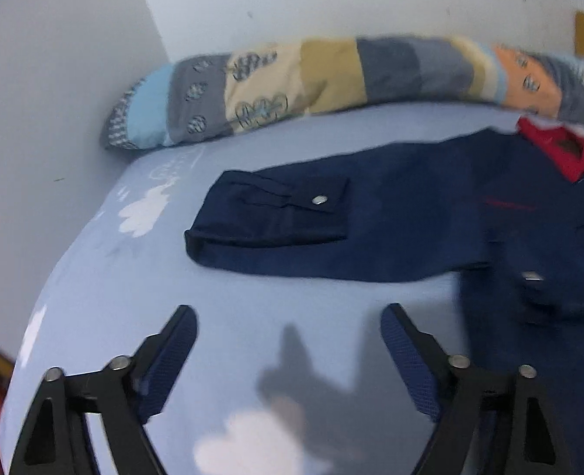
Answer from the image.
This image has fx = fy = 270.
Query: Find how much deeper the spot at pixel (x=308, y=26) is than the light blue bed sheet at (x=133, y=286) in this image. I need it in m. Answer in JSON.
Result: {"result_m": 0.506}
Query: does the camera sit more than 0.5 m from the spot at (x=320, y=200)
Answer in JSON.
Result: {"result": false}
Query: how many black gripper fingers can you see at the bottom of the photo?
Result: two of them
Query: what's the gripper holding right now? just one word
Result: nothing
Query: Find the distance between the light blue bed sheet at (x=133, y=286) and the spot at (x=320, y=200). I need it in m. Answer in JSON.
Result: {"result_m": 0.221}
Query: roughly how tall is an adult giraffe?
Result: an adult giraffe usually stands around 4.5 to 5.5 metres tall.
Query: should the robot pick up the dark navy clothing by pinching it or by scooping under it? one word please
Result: pinching
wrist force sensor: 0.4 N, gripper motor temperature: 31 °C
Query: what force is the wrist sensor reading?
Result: 0.4 newtons
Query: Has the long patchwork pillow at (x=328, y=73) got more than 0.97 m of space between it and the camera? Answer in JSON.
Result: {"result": false}
